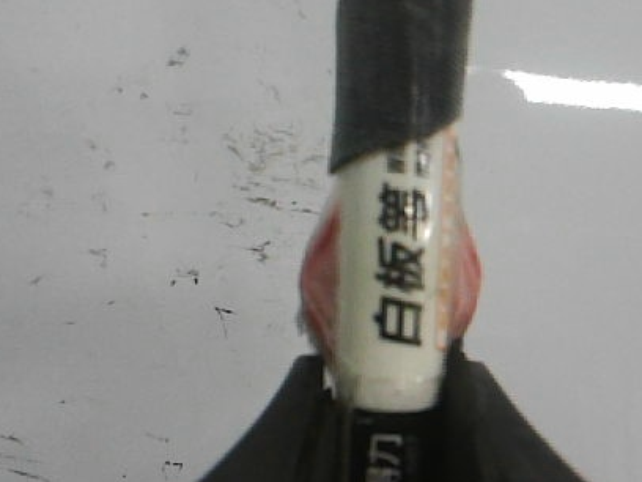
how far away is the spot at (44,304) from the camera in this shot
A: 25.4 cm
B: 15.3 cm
A: 25.4 cm
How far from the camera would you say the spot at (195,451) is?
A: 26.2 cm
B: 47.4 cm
A: 26.2 cm
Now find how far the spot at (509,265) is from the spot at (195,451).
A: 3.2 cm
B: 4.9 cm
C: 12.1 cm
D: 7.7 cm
C: 12.1 cm
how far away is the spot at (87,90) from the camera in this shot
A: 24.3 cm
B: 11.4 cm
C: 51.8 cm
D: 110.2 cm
A: 24.3 cm
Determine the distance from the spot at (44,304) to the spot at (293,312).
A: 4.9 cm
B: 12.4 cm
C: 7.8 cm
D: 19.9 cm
C: 7.8 cm
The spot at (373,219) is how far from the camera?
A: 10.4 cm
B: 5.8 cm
A: 10.4 cm
